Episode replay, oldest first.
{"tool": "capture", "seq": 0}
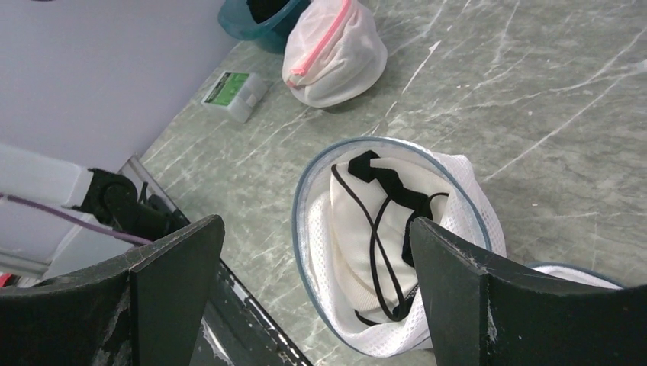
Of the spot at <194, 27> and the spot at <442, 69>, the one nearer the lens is the spot at <442, 69>.
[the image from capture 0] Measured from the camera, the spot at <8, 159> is 376mm away.
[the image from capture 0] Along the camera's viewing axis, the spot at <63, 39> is 595mm out.
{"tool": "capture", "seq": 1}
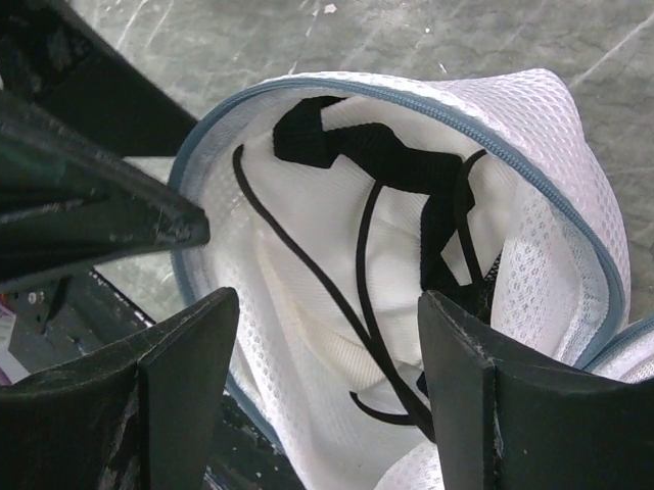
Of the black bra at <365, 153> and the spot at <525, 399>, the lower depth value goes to the spot at <525, 399>.
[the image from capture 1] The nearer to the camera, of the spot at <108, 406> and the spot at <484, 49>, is the spot at <108, 406>.
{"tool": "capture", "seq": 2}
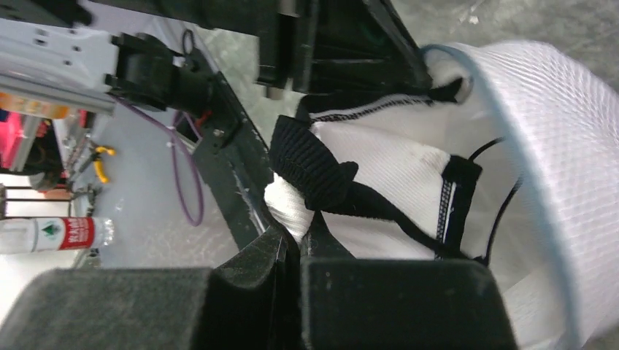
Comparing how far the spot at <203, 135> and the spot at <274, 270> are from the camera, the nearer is the spot at <274, 270>.
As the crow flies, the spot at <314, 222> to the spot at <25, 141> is 1403mm.
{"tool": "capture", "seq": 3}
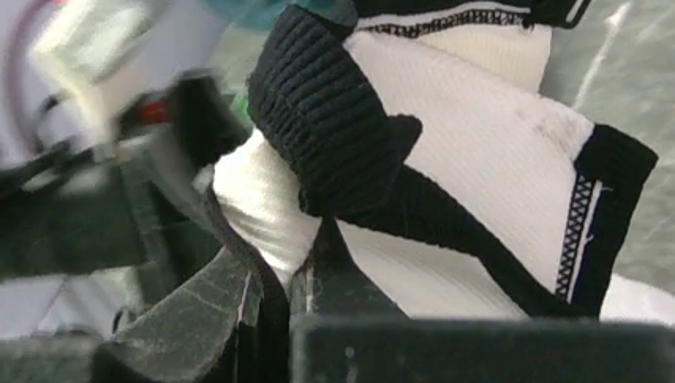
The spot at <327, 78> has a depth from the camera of 107mm.
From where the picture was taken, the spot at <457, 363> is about 33mm away.
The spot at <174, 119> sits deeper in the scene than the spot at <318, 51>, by 216mm.
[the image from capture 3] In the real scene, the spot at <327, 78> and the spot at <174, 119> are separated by 231mm, point to point.
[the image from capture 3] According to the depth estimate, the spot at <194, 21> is 846mm from the camera.
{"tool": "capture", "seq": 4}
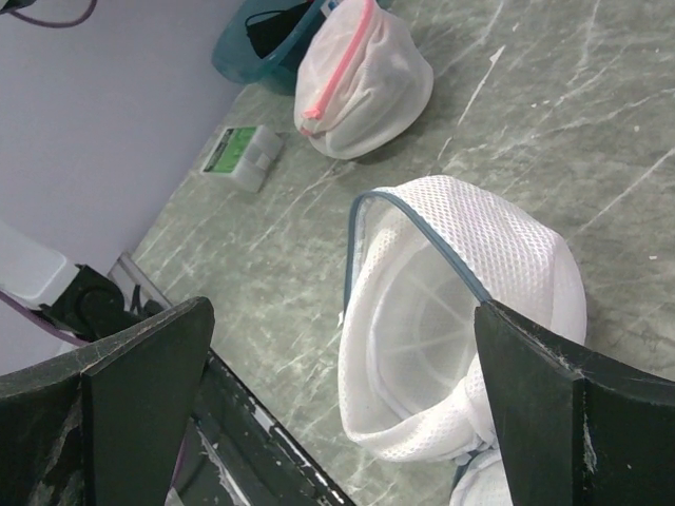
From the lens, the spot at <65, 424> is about 78mm away.
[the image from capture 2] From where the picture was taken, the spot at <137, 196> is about 617mm away.
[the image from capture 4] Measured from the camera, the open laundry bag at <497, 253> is 244mm away.
